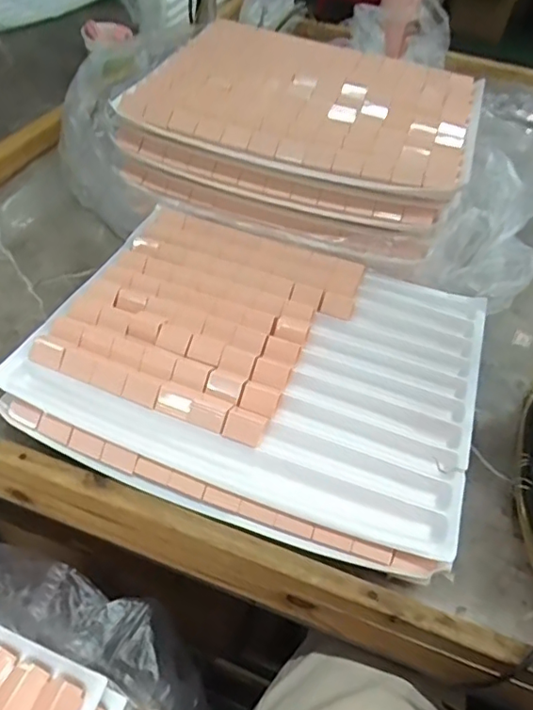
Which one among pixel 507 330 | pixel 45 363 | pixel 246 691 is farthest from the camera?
pixel 246 691

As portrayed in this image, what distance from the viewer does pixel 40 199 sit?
716mm

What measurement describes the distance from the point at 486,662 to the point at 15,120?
89.4 centimetres

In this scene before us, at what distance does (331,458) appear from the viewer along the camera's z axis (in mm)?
461

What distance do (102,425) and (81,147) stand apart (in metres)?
0.43

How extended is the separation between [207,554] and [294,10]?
46.50 inches

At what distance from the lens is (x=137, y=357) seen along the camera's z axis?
0.49m

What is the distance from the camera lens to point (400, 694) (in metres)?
0.47

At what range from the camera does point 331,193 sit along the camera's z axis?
0.58 metres

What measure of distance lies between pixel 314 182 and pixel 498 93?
0.90 meters

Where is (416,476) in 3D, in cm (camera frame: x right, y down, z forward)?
(12.4, 10.0, 45.7)

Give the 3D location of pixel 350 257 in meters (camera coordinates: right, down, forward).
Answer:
(0.095, -0.110, 0.627)

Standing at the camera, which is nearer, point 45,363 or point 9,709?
point 9,709

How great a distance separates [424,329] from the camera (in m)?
0.57

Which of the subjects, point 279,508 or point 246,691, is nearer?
point 279,508

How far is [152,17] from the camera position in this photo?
3.417 ft

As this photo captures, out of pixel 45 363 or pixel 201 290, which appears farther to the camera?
pixel 201 290

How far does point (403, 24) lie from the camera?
1057 millimetres

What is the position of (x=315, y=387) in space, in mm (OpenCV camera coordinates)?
(45, 30, 504)

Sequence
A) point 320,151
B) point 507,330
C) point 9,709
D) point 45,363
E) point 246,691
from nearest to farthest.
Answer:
point 9,709 < point 45,363 < point 320,151 < point 507,330 < point 246,691

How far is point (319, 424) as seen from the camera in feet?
1.57

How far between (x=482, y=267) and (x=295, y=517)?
0.40m

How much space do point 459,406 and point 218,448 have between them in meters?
0.22
